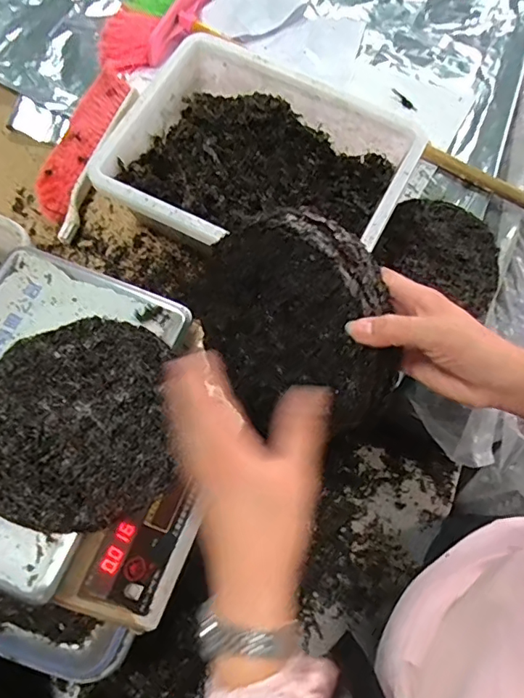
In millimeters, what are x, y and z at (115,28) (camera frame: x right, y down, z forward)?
(-230, -502, 783)

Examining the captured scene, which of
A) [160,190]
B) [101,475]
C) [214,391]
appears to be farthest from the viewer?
[160,190]

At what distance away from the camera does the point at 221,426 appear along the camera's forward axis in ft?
1.113

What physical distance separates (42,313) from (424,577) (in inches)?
19.48

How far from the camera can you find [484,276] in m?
0.693

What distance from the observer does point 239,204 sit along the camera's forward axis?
0.660 metres

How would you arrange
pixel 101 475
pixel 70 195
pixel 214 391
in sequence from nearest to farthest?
pixel 214 391 < pixel 101 475 < pixel 70 195

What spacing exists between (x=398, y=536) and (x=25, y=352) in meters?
0.571

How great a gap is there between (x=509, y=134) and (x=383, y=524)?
0.626 metres

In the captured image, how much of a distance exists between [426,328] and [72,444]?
0.339 meters

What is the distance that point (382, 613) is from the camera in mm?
706

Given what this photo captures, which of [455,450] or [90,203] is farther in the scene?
[90,203]

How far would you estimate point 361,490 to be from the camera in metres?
0.765

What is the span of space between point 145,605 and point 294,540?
0.292 metres

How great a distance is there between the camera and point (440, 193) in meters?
0.752

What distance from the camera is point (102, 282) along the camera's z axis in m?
0.570

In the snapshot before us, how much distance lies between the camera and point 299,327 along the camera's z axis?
41.8 cm

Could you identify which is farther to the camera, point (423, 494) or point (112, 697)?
point (423, 494)

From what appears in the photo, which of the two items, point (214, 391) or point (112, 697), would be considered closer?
point (214, 391)

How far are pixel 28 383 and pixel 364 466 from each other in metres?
0.505

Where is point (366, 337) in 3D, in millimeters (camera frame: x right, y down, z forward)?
(75, -8, 359)

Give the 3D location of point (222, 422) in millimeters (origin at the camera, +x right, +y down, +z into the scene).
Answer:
(-27, 50, 341)

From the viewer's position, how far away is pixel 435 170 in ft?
2.482
